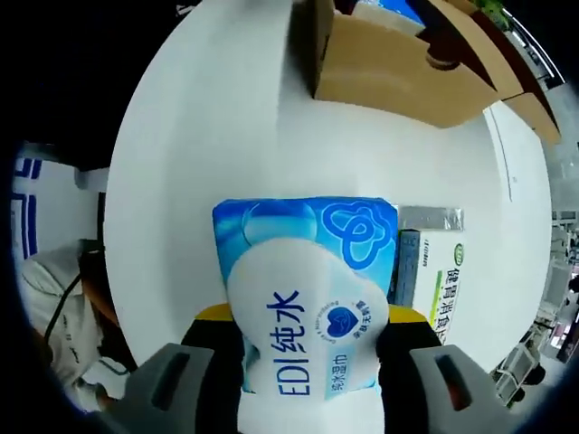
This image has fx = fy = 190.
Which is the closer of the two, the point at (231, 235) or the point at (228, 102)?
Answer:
point at (231, 235)
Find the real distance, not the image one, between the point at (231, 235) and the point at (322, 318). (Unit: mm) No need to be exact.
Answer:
51
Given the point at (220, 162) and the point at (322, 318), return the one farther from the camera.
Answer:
point at (220, 162)
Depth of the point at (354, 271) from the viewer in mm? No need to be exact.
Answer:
73
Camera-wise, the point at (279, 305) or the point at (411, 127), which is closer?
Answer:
point at (279, 305)
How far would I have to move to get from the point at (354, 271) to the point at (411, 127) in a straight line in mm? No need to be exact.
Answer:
166
